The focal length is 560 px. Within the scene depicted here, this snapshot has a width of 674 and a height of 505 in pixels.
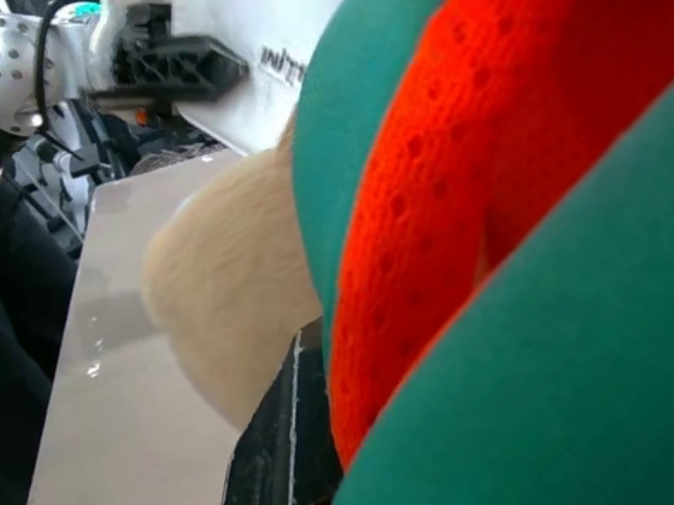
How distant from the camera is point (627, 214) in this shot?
0.05 meters

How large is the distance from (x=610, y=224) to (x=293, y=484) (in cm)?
4.2

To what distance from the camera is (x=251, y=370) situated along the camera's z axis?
0.10 meters

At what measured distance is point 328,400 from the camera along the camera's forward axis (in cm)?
6.6

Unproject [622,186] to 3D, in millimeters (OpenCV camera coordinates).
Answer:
(26, -6, 52)

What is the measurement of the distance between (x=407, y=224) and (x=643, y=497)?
32 millimetres

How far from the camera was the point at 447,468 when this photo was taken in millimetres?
51

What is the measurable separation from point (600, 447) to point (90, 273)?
578 mm

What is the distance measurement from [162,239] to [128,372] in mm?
322

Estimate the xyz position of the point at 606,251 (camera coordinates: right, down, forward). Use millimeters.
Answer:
(24, 0, 50)

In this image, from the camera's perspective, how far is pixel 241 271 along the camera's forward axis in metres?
0.10

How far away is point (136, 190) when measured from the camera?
2.341 feet

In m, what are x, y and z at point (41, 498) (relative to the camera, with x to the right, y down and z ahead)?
(-0.180, 0.150, 0.328)

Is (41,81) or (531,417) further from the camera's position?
(41,81)

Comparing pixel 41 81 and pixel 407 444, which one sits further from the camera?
pixel 41 81

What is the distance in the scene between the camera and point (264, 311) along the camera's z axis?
0.10 meters

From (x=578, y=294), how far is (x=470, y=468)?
0.02 meters

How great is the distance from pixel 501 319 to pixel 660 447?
0.02 meters

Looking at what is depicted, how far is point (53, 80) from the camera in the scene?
0.31 metres

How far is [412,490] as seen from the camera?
0.172ft
